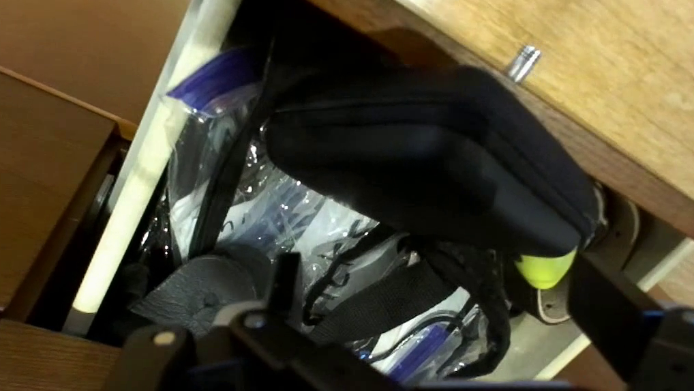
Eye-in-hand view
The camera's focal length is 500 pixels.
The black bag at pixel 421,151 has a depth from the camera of 17.5 centimeters.
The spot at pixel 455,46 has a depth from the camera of 20.0 centimeters.
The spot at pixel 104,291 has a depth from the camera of 26.0 centimeters.
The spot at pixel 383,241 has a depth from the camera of 32.7 centimeters.
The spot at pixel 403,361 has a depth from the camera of 32.1 centimeters.
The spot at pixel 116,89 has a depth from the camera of 47.4 centimeters.
